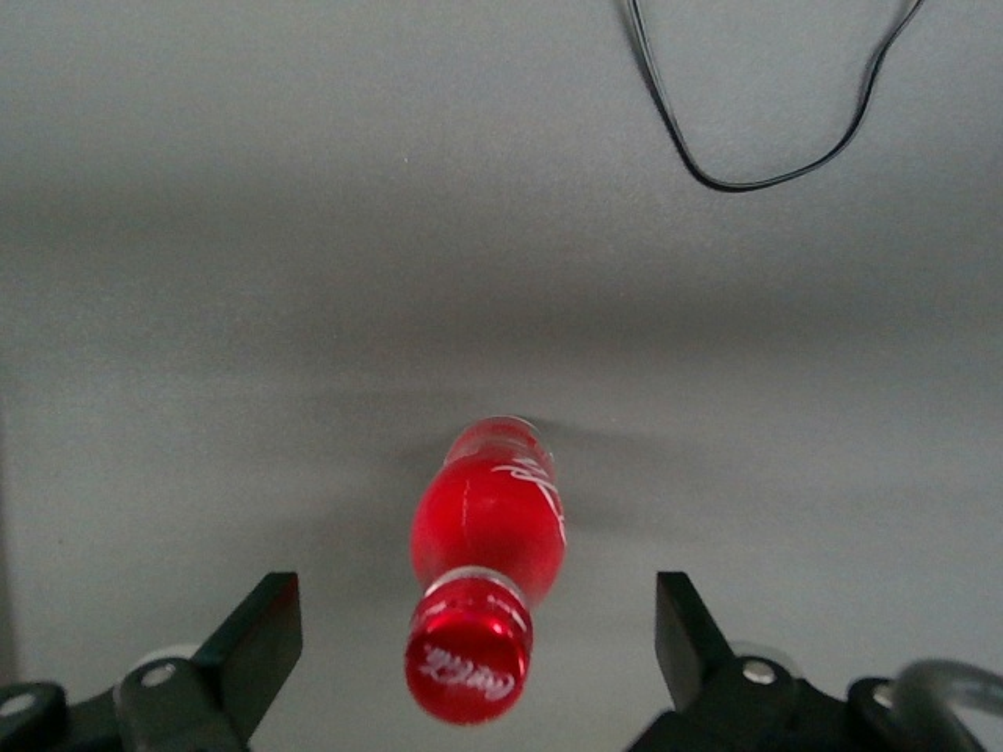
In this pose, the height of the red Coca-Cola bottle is 7in.
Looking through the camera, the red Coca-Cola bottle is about 6in away.
